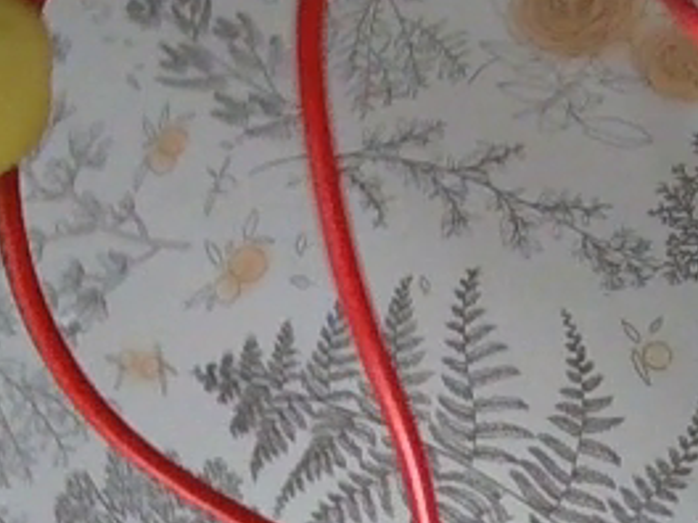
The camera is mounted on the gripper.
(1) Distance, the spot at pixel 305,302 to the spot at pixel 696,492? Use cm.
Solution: My estimate is 12.2 cm.
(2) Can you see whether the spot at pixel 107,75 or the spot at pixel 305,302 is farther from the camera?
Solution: Probably the spot at pixel 107,75.
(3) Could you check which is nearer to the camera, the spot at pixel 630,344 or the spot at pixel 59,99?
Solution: The spot at pixel 630,344 is the nearer one.
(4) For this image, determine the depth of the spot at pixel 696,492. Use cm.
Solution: The depth is 25.2 cm.
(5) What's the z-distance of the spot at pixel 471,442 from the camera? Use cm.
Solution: It's about 27.5 cm away.
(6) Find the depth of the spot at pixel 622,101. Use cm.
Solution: 29.9 cm, roughly.
